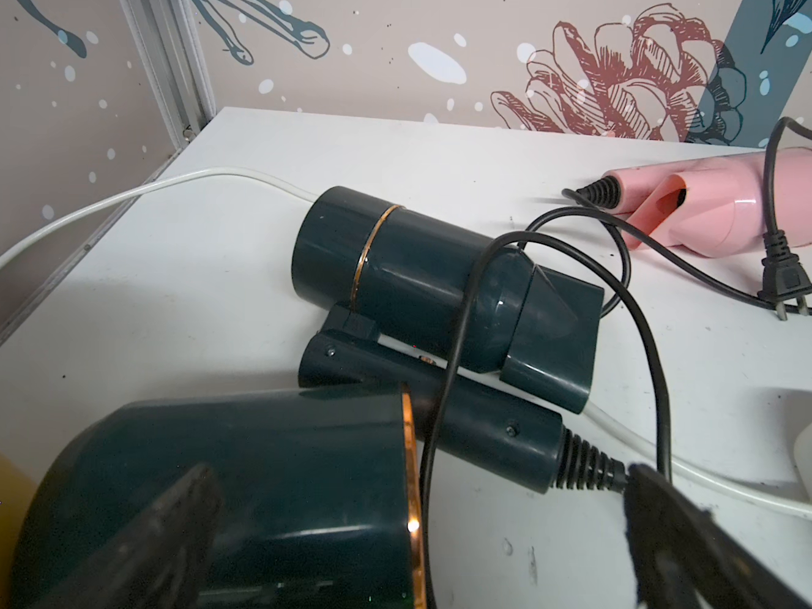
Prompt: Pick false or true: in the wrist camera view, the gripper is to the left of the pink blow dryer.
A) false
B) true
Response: B

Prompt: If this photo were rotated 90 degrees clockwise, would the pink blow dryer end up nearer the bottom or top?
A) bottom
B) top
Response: A

